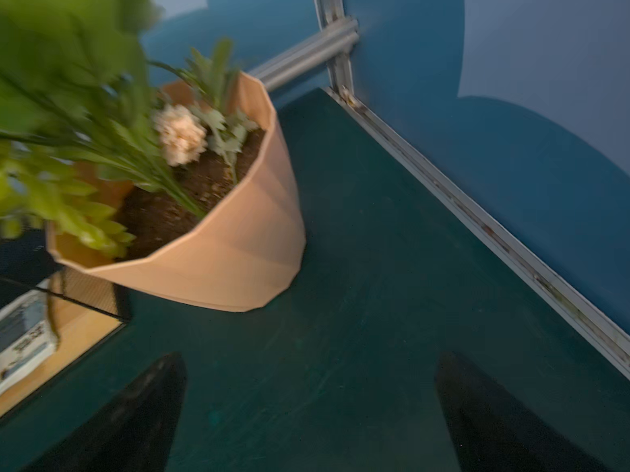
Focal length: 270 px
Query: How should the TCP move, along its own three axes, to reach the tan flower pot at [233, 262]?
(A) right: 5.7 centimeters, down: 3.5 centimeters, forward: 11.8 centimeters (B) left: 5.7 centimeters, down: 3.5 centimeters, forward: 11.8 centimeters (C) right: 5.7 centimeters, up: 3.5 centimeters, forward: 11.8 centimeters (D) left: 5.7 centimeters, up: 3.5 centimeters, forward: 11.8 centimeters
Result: B
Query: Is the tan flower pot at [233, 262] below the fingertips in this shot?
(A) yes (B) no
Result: B
